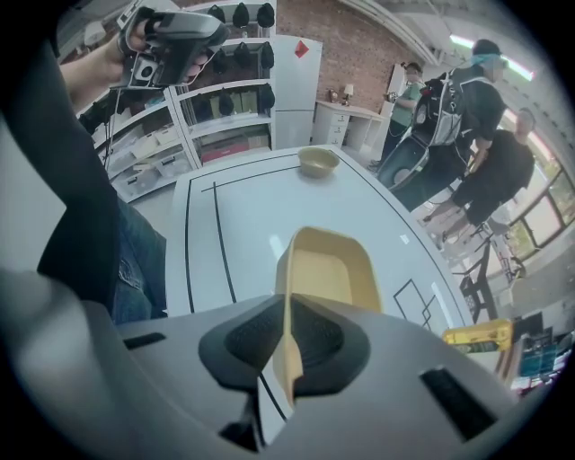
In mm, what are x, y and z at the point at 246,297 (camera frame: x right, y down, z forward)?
(-63, 112, 195)

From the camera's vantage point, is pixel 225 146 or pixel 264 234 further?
pixel 225 146

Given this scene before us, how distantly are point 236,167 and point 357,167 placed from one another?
39.8 centimetres

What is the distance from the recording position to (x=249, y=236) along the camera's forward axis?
0.843ft

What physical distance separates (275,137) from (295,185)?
1.538 m

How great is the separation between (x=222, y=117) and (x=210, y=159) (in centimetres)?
56.4

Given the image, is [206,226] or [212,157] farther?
[212,157]

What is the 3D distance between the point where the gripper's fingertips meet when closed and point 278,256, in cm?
13.1

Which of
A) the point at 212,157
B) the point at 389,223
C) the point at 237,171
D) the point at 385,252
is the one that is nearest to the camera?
the point at 385,252

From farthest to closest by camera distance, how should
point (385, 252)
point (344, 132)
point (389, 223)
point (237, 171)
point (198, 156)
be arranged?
point (344, 132) → point (198, 156) → point (237, 171) → point (389, 223) → point (385, 252)

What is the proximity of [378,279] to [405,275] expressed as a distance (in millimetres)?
73

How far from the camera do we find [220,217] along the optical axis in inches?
10.96

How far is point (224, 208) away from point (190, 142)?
150.3cm

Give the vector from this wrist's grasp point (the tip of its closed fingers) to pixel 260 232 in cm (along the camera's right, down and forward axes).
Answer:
(-4.5, -4.3, 15.7)

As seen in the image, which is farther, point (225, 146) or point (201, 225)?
point (225, 146)

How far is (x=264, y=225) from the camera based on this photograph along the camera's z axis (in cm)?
27.2

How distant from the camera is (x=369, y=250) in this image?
0.815 ft

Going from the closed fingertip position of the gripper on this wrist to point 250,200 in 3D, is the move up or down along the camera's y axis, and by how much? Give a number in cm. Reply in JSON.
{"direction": "up", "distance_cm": 11.5}

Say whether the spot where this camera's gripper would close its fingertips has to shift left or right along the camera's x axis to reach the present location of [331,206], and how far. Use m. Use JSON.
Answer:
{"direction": "right", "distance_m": 0.112}

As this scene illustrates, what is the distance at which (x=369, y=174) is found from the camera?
393 millimetres

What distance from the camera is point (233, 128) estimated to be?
161.7cm

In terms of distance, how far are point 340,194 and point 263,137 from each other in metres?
1.766

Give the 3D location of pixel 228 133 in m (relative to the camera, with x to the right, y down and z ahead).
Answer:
(-0.841, -1.363, 1.644)

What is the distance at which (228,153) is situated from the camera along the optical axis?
158.6 cm

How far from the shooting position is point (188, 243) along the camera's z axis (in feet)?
0.784

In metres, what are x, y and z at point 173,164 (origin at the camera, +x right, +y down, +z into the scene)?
(-1.286, -0.712, 1.195)

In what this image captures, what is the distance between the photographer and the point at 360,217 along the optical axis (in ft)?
0.961
